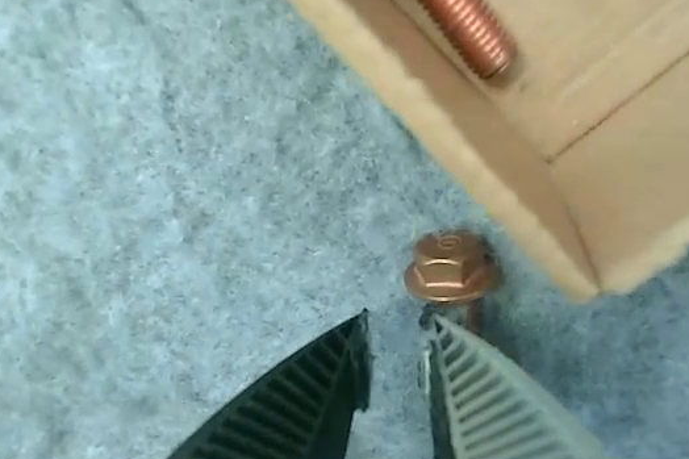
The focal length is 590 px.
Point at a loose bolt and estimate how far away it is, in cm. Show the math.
Location: (452, 271)
Endpoints: (414, 246), (490, 291)
Apparent size = sqrt((490 - 414)**2 + (291 - 246)**2) = 88 px
Actual size ~ 1.9 cm
Distance = focal length * actual size / apparent size = 590 * 1.9 / 88 = 12.7 cm
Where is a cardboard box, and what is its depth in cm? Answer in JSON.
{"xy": [498, 161], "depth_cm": 8.5}
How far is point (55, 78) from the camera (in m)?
0.129
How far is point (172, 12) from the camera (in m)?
0.122
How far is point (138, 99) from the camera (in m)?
0.129
